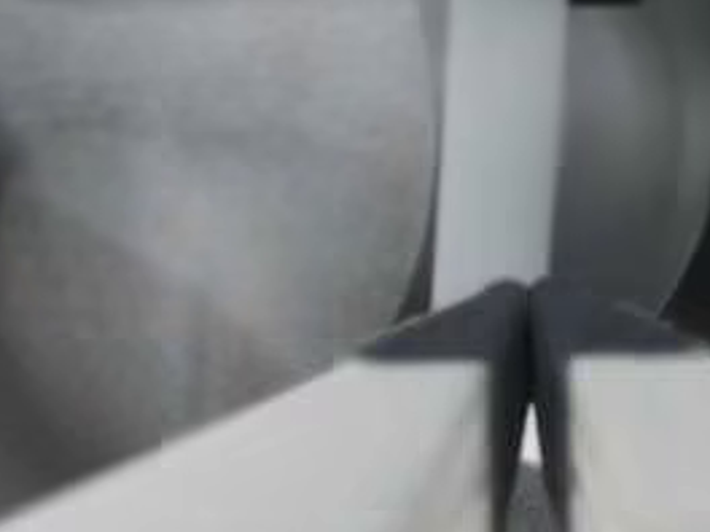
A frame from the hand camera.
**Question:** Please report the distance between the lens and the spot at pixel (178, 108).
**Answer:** 34.9 cm.

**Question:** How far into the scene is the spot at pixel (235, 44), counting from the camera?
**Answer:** 32.9 cm.

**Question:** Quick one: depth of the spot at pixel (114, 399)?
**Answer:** 40.2 cm.

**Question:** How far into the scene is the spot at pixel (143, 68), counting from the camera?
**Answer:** 35.3 cm.

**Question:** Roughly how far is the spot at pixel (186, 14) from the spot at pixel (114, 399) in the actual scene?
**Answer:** 10.5 cm.

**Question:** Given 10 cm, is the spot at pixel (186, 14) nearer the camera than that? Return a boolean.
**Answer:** False

